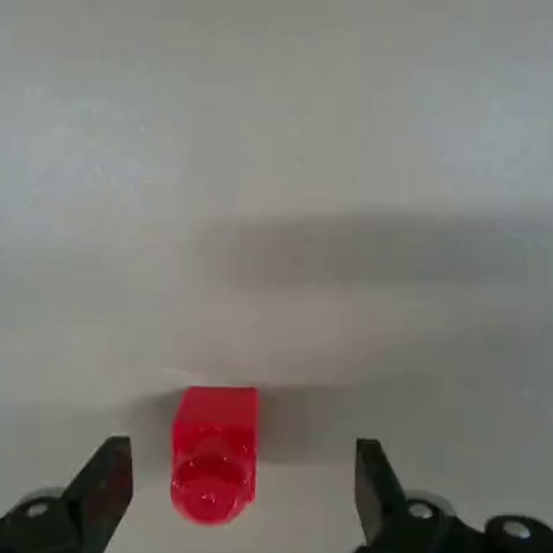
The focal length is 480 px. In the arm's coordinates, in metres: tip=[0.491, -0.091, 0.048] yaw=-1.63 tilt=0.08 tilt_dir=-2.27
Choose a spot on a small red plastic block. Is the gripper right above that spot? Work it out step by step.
Small red plastic block: at (215, 424)
Spot straight below the gripper: (245, 438)
Error right in the image ≈ -0.010 m
Error up in the image ≈ 0.004 m
Image right, in the arm's axes = (cos(yaw), sin(yaw)) = (cos(-1.63), sin(-1.63)) = (-0.059, -0.998)
Image up, in the arm's axes = (-sin(yaw), cos(yaw)) = (0.998, -0.059)
Move = error right × image right + error up × image up = -0.010 × (-0.059, -0.998) + 0.004 × (0.998, -0.059) = (0.005, 0.010) m
New position = tip + move = (0.491, -0.091) + (0.005, 0.010) = (0.496, -0.081) m
Length of the move = √(0.005² + 0.010²) = 0.011 m
Lined up (within 0.02 m)? 0.011 < 0.02, so yes
